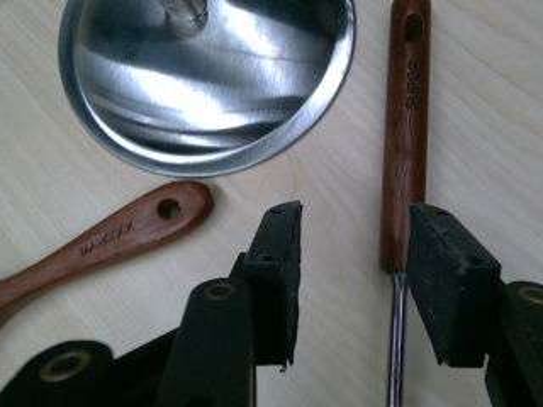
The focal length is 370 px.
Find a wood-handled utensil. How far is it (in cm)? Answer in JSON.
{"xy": [404, 128], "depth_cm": 15.8}
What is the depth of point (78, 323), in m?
0.164
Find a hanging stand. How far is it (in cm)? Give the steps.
Location: (204, 80)
Edge pixels: (65, 89), (340, 89)
Apparent size = 340 - 65 = 275 px
Actual size ≈ 13.6 cm
Distance from the camera = focal length · actual size / apparent size = 370 · 13.6 / 275 = 18.3 cm
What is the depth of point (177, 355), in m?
0.053
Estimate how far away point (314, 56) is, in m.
0.174
